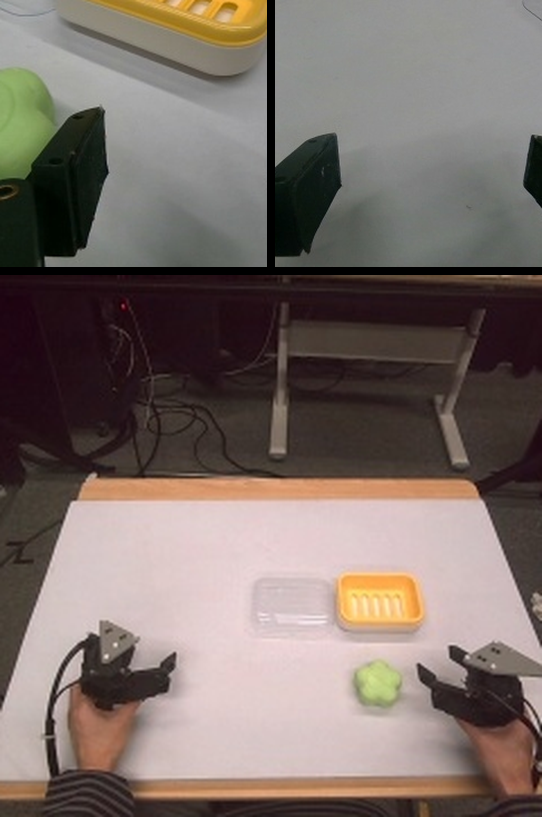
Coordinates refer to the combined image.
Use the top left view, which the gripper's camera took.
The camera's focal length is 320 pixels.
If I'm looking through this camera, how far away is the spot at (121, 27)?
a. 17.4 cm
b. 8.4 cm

a

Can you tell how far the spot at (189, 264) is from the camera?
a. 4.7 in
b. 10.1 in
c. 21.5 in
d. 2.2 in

a

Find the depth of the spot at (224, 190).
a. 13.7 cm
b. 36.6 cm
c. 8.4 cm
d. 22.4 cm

a

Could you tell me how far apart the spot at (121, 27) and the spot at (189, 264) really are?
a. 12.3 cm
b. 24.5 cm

a

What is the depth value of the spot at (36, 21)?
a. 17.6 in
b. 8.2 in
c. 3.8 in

b

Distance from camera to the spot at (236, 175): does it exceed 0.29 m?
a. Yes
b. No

b

